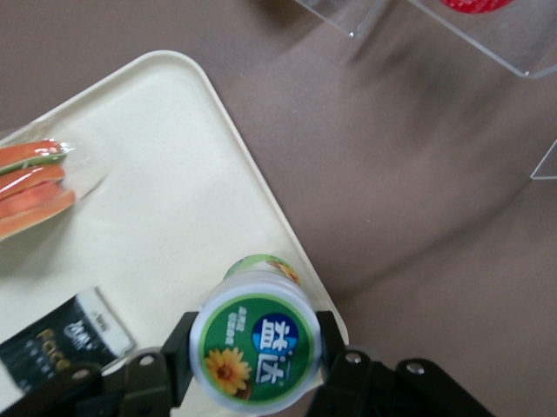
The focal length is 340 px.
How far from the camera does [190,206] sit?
0.813 feet

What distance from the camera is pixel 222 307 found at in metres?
0.132

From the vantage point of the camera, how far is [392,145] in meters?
0.242

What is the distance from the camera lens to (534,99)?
0.237m

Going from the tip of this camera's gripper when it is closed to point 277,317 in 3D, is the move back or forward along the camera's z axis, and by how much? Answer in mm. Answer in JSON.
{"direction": "back", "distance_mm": 22}

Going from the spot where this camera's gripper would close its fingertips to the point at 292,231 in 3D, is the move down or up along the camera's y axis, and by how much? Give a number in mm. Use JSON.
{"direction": "up", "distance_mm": 37}

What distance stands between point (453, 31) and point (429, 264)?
168 millimetres

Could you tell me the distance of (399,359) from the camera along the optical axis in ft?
0.827

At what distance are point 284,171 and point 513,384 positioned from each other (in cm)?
23.5

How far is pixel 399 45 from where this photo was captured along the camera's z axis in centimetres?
23.7

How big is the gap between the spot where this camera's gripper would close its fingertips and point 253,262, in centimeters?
4.6

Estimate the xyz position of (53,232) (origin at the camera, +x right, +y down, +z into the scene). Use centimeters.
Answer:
(-17.4, 1.8, 25.2)

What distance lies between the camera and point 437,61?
237 millimetres

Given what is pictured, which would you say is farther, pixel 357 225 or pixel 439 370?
pixel 357 225

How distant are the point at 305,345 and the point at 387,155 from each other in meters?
0.158

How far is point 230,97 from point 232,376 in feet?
0.610

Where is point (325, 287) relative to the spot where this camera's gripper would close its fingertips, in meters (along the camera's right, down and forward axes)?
(0.042, 0.006, 0.095)

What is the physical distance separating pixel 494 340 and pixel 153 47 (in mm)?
333

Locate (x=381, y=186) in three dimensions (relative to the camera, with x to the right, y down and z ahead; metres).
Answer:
(0.072, -0.017, 0.244)

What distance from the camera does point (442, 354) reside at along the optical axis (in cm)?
25.1

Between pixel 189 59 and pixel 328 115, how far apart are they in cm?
10.5

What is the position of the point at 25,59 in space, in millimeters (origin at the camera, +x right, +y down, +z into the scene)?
(-190, -111, 246)

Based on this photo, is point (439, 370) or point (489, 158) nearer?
point (439, 370)

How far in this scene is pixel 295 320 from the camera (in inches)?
5.24

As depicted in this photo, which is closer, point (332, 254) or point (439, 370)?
point (439, 370)
